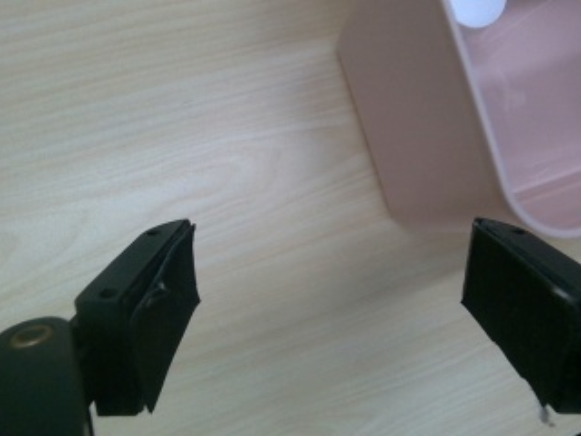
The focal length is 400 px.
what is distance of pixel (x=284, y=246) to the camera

25.4 cm.

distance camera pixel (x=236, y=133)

25.2 cm.

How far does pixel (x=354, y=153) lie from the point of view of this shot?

26.3 cm.

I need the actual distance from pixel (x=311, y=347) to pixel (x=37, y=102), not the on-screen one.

22.7 cm.

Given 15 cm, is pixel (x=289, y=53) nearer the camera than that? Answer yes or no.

No.

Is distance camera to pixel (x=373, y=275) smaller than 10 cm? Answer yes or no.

No.

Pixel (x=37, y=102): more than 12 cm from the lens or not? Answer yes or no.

Yes.

